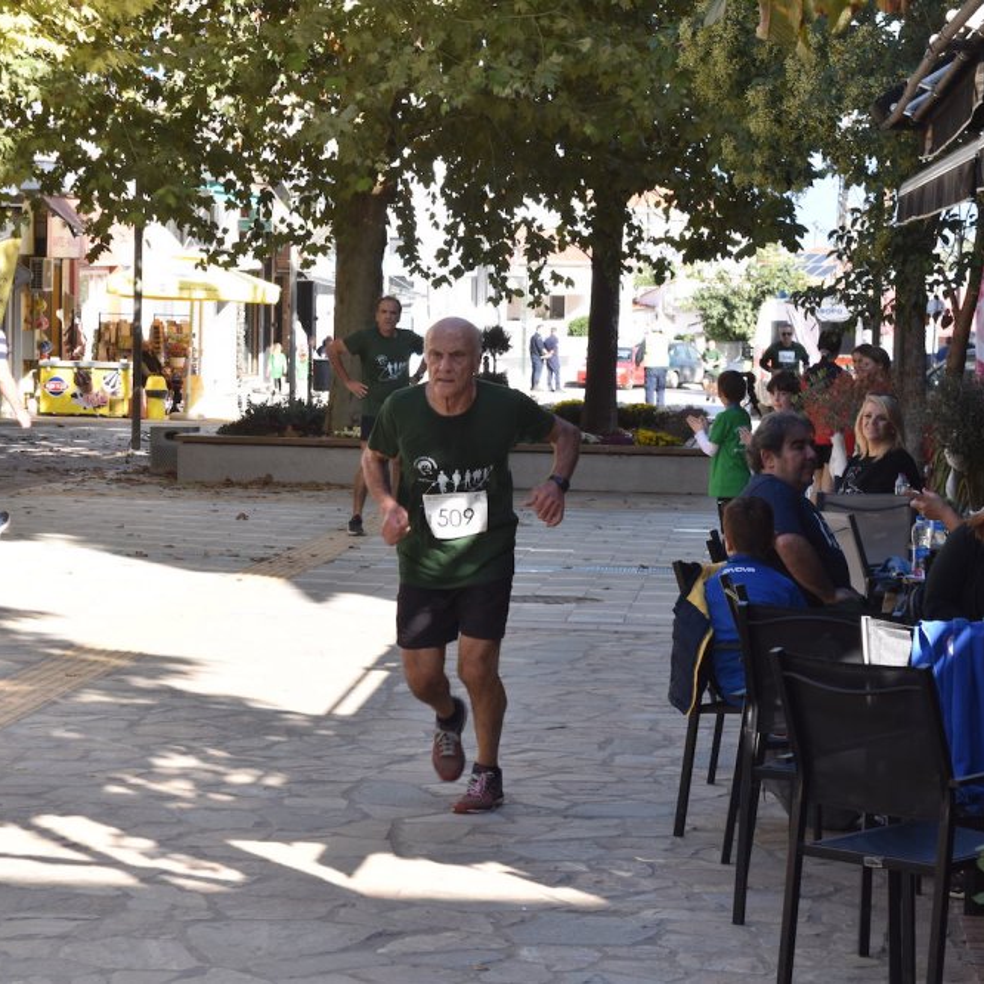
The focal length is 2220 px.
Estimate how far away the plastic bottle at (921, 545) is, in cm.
814.1
